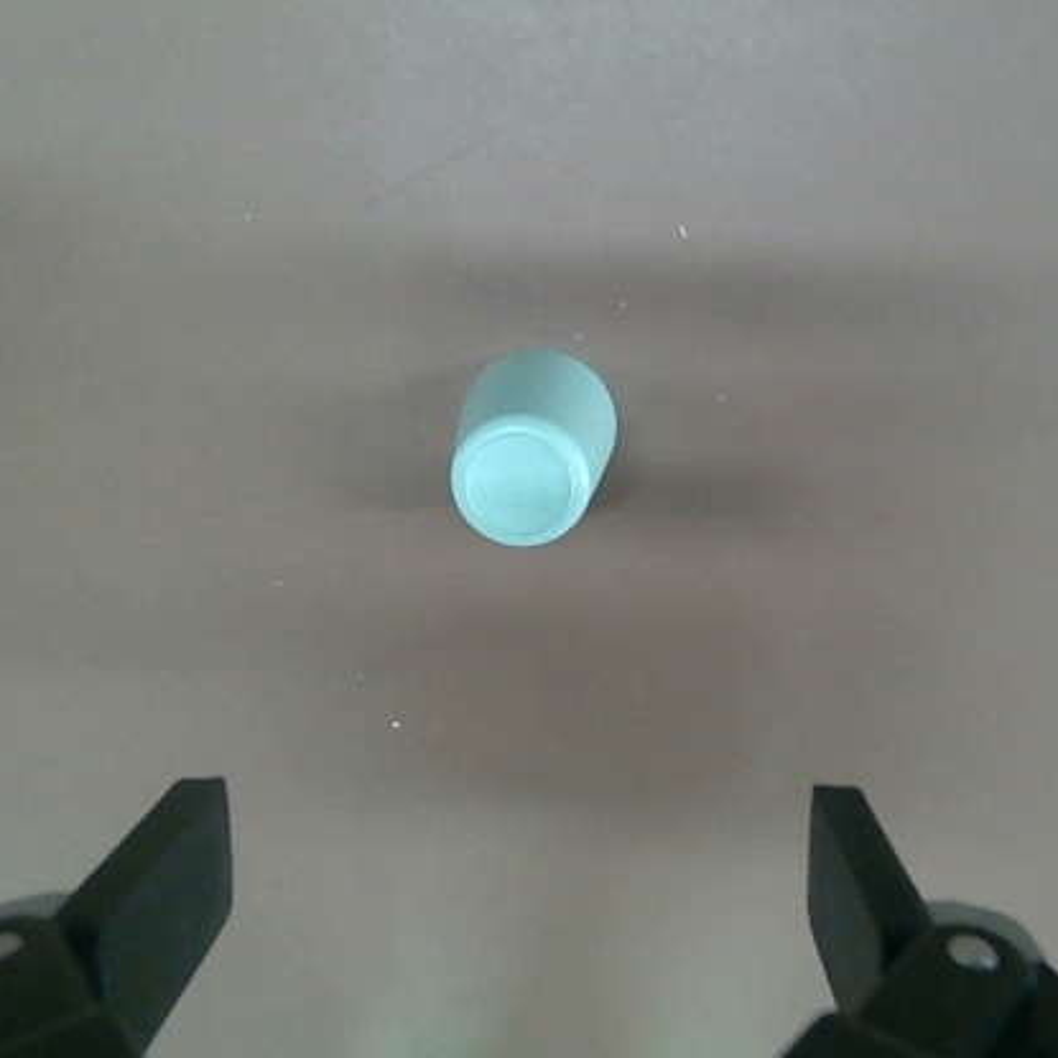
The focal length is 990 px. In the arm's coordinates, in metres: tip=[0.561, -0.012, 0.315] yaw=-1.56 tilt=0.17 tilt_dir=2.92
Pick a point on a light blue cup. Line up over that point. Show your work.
Light blue cup: at (541, 419)
Where the gripper would land: (588, 411)
Offset right in the picture ≈ -0.018 m
Offset up in the picture ≈ 0.005 m
Picture right, in the arm's axes = (cos(yaw), sin(yaw)) = (cos(-1.56), sin(-1.56)) = (0.011, -1.000)
Picture up, in the arm's axes = (-sin(yaw), cos(yaw)) = (1.000, 0.011)
Move = offset right · picture right + offset up · picture up = -0.018 · (0.011, -1.000) + 0.005 · (1.000, 0.011) = (0.005, 0.018) m
Goal = tip + move = (0.561, -0.012) + (0.005, 0.018) = (0.566, 0.006) m
Distance to move = √(0.005² + 0.018²) = 0.019 m
Lined up before the move (within 0.02 m)? 0.019 < 0.02, so yes
